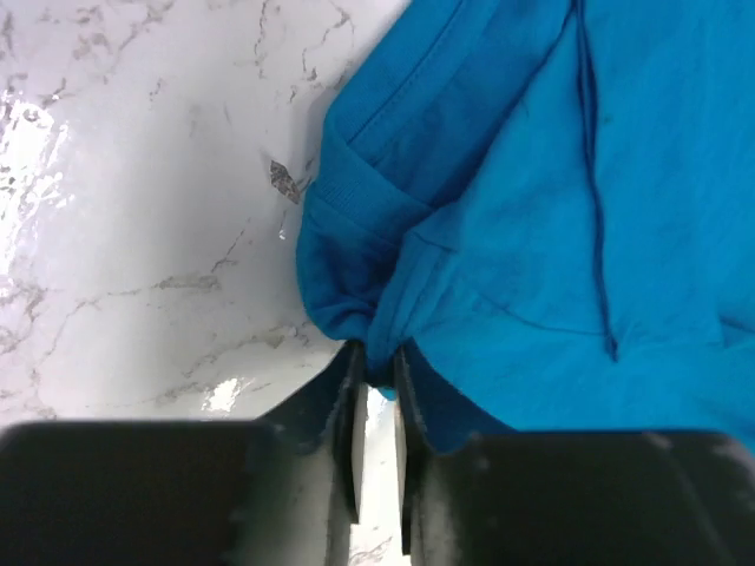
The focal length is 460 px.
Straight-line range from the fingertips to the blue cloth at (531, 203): 2.9 inches.
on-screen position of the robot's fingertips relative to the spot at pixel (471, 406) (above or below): Above.
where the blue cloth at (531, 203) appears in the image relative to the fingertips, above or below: Above.
